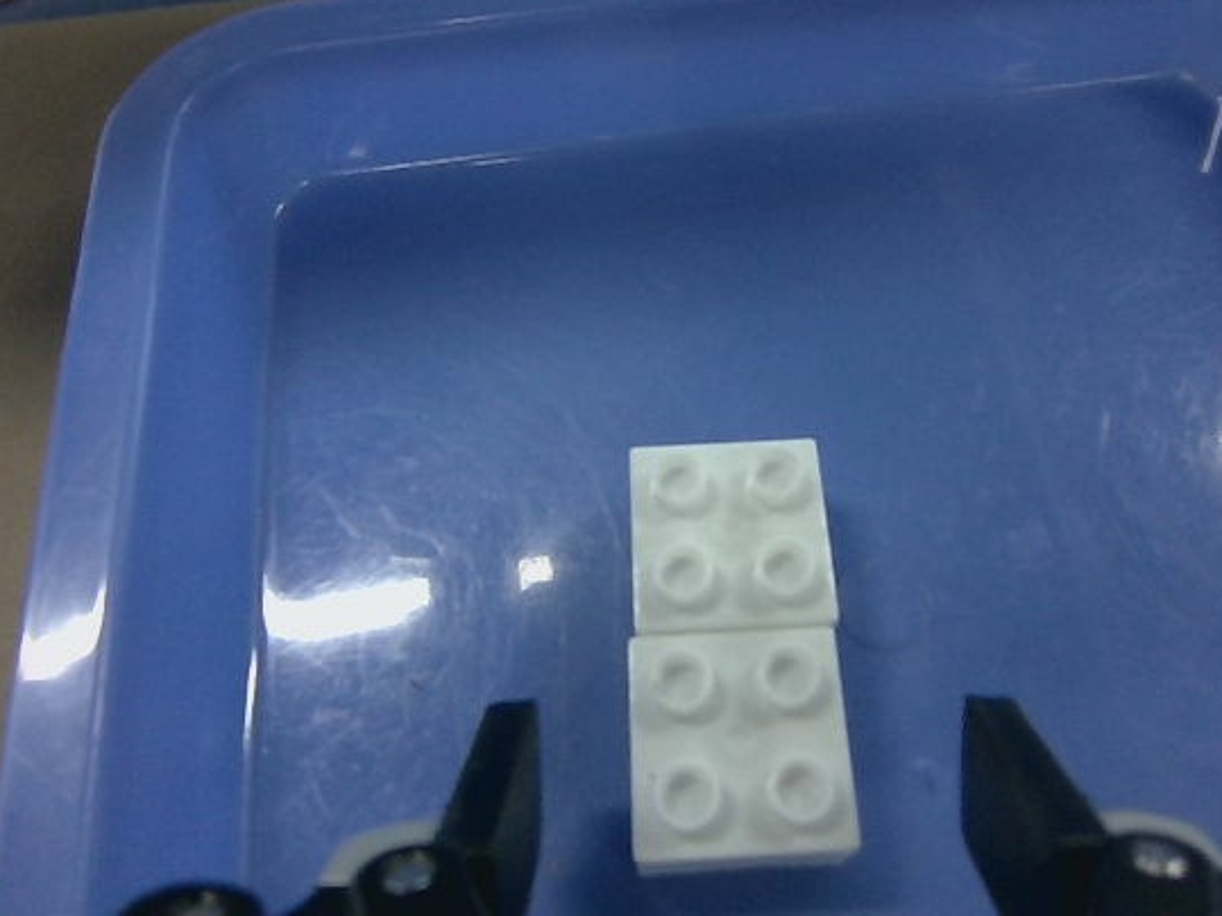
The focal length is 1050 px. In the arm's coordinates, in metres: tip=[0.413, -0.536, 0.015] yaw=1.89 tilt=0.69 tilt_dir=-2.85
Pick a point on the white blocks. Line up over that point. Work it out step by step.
White blocks: pixel (742, 647)
Going straight down, the gripper lands at: (748, 751)
Gap right in the picture ≈ -0.001 m
Gap up in the picture ≈ 0.014 m
Picture right, in the arm's axes = (cos(yaw), sin(yaw)) = (cos(1.89), sin(1.89)) = (-0.314, 0.949)
Picture up, in the arm's axes = (-sin(yaw), cos(yaw)) = (-0.949, -0.314)
Move = gap right * picture right + gap up * picture up = -0.001 * (-0.314, 0.949) + 0.014 * (-0.949, -0.314) = (-0.013, -0.005) m
Goal = tip + move = (0.413, -0.536) + (-0.013, -0.005) = (0.400, -0.541) m
Length of the move = sqrt((-0.013)^2 + (-0.005)^2) = 0.014 m
Lined up before moving (within 0.02 m)? 0.014 < 0.02, so yes
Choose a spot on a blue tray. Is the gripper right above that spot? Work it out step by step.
Blue tray: pixel (143, 511)
Going straight down, the gripper lands at: (748, 751)
Gap right in the picture ≈ -0.095 m
Gap up in the picture ≈ 0.035 m
Picture right, in the arm's axes = (cos(yaw), sin(yaw)) = (cos(1.89), sin(1.89)) = (-0.314, 0.949)
Picture up, in the arm's axes = (-sin(yaw), cos(yaw)) = (-0.949, -0.314)
Move = gap right * picture right + gap up * picture up = -0.095 * (-0.314, 0.949) + 0.035 * (-0.949, -0.314) = (-0.003, -0.101) m
Goal = tip + move = (0.413, -0.536) + (-0.003, -0.101) = (0.410, -0.637) m
Length of the move = sqrt((-0.003)^2 + (-0.101)^2) = 0.101 m
Lined up (within 0.02 m)? 0.101 >= 0.02, so no
